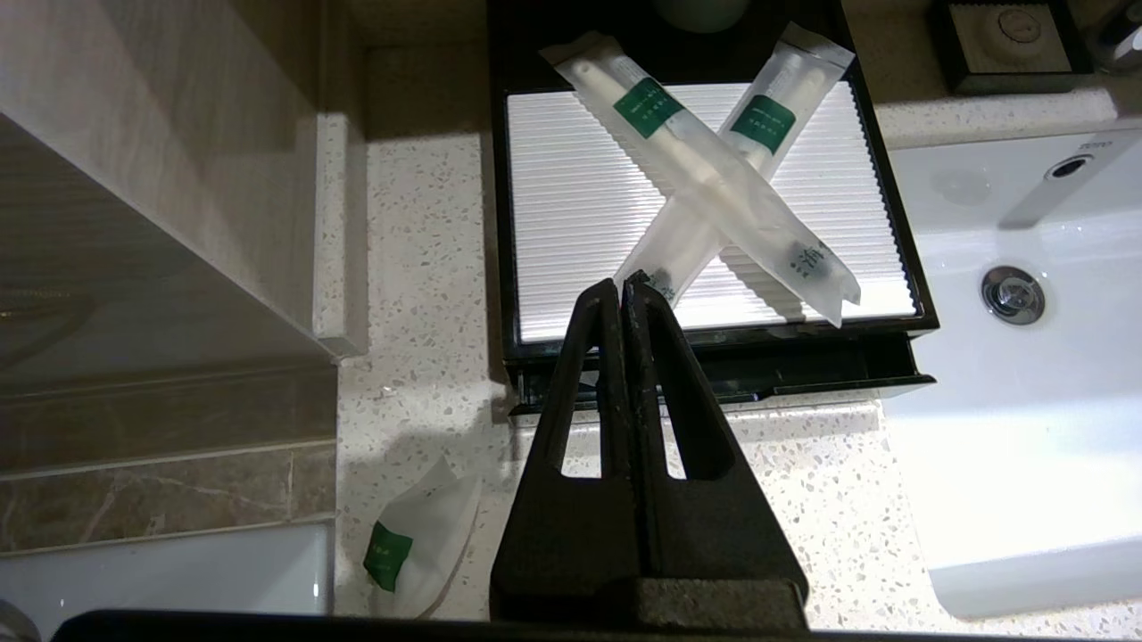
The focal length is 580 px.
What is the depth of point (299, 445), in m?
0.575
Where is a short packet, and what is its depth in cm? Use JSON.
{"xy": [419, 535], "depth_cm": 28.1}
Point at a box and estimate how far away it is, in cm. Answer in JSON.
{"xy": [535, 224], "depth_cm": 30.1}
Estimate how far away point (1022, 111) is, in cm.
41.2
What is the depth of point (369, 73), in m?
0.410
